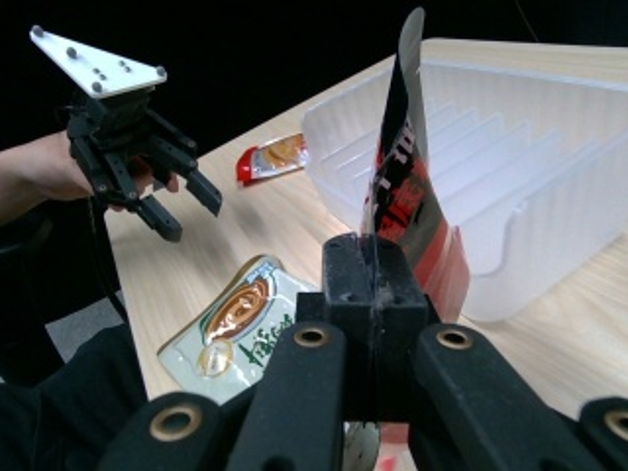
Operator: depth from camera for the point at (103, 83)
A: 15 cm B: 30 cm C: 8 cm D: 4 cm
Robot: B: 30 cm
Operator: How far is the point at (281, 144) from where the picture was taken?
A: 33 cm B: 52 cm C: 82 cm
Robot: B: 52 cm
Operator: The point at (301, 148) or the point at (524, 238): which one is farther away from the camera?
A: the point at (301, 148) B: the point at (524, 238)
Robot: A: the point at (301, 148)
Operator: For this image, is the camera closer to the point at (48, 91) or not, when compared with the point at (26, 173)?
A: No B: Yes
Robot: A: No
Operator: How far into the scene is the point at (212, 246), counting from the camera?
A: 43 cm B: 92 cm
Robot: A: 43 cm
